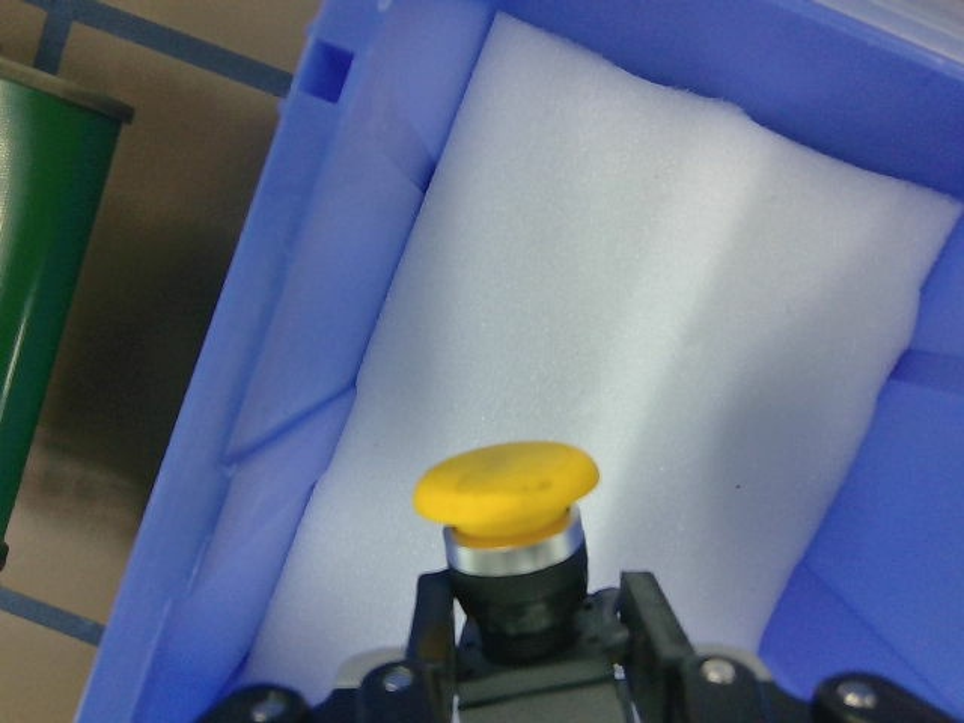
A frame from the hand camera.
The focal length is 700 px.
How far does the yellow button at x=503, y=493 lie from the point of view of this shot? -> 146 millimeters
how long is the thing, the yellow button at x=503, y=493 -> 40 millimeters
